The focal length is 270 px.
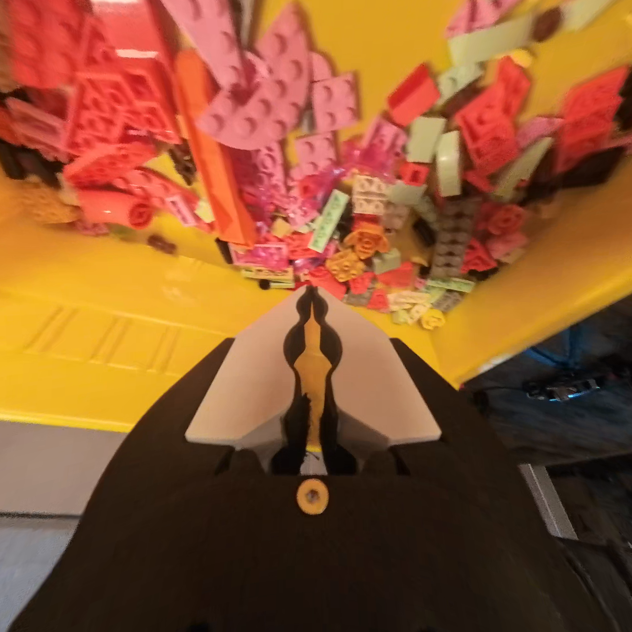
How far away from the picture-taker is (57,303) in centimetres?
12.7

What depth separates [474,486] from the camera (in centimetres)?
5.5

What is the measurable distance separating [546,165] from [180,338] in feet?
0.640

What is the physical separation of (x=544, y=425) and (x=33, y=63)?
3.301 metres

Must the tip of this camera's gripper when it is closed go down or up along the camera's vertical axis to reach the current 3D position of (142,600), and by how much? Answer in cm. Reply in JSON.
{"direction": "down", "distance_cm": 5.7}

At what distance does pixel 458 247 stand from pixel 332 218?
70 mm

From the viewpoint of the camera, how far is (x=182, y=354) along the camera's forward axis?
0.139m

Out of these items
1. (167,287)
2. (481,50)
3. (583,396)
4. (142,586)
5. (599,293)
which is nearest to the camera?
(142,586)

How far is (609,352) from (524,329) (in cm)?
196.5

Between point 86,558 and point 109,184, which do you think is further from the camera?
point 109,184

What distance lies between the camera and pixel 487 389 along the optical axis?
1849 millimetres

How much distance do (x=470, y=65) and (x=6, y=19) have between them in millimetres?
153

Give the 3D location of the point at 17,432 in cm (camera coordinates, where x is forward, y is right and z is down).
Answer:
(184.9, -208.1, 81.4)

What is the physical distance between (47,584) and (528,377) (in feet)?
7.218

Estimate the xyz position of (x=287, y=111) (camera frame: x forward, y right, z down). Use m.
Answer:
(0.101, -0.011, -0.078)

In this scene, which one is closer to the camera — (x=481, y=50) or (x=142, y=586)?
(x=142, y=586)

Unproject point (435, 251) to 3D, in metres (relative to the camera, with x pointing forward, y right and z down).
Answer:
(0.151, 0.068, -0.037)

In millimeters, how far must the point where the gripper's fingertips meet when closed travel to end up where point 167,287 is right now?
87

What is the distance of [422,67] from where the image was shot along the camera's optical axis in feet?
0.311

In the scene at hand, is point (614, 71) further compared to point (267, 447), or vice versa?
point (614, 71)

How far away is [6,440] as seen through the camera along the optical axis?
1807 mm

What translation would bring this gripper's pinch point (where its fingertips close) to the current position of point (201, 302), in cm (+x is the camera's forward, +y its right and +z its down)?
(0.6, -6.9, 0.7)

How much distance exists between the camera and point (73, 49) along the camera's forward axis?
0.291ft

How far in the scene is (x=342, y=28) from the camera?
91mm

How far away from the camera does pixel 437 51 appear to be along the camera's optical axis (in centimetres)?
9.4

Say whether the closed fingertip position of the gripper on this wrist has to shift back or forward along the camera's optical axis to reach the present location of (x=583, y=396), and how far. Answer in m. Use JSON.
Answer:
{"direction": "forward", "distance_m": 1.731}

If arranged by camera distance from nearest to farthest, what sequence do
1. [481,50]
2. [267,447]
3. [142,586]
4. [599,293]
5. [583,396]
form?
[142,586], [267,447], [481,50], [599,293], [583,396]
